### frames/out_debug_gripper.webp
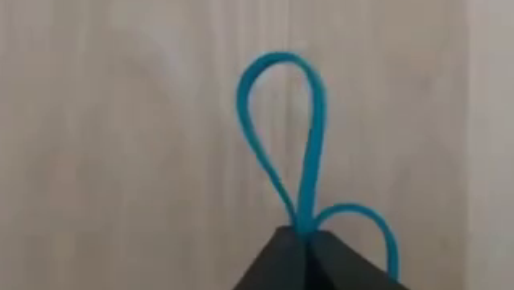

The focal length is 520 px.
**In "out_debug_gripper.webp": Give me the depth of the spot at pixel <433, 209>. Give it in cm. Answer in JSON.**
{"answer_cm": 13.4}

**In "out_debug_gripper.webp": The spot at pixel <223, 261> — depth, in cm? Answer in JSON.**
{"answer_cm": 13.1}

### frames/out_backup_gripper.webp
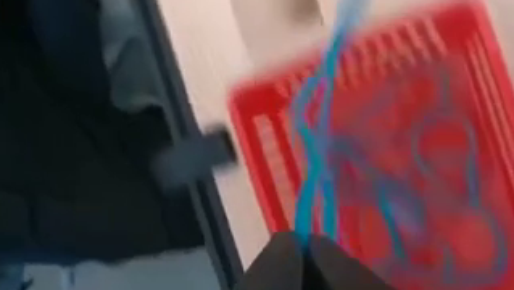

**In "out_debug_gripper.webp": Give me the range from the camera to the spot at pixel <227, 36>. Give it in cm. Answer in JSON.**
{"answer_cm": 13.4}

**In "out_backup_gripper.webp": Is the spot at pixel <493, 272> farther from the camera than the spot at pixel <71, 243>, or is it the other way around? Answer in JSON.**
{"answer": "spot at pixel <71, 243>"}

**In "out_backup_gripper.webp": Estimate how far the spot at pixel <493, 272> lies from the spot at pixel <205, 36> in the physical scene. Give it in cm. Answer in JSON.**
{"answer_cm": 19.8}

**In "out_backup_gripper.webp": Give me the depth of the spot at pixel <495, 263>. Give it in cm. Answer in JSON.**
{"answer_cm": 24.8}

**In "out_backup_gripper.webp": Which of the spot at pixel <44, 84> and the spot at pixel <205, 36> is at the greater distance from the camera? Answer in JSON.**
{"answer": "spot at pixel <44, 84>"}

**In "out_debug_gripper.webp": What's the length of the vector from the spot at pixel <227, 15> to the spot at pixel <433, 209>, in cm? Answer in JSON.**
{"answer_cm": 7.2}

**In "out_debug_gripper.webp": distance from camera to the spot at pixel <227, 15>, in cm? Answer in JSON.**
{"answer_cm": 13.5}

